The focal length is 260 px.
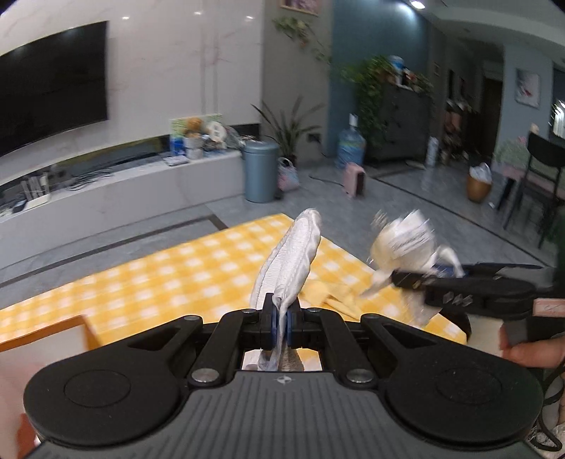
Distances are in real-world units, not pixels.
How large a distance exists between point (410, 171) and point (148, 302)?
299.1cm

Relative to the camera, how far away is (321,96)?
2230 millimetres

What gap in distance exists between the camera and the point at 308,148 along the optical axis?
8.009 feet

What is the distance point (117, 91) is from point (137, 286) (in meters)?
1.535

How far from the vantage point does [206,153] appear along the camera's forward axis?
1.749 metres

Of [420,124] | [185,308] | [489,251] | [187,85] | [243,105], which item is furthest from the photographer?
[420,124]

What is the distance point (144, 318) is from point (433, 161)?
12.472ft

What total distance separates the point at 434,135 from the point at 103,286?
4.622m

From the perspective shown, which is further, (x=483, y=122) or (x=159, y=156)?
(x=483, y=122)

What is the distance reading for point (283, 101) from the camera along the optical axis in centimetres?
204.6

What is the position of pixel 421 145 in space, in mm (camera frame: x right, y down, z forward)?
(1852, -1228, 3070)

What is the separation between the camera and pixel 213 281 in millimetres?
492

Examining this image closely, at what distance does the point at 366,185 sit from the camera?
2.188m

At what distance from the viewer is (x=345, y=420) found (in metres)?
0.048

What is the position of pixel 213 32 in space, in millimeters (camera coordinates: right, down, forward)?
(-507, -1462, 1423)

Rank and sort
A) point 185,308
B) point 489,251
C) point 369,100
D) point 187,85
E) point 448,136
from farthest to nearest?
1. point 448,136
2. point 369,100
3. point 187,85
4. point 489,251
5. point 185,308

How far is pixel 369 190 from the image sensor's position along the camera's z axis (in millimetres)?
2103

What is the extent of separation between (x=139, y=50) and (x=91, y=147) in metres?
0.718

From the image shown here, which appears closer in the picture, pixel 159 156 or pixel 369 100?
pixel 159 156

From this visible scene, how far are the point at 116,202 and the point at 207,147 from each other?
2.407 ft

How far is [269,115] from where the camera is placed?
2.021 m

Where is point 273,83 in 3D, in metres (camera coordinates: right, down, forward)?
(-0.089, -1.254, 1.911)

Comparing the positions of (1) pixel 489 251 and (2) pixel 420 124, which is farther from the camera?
(2) pixel 420 124
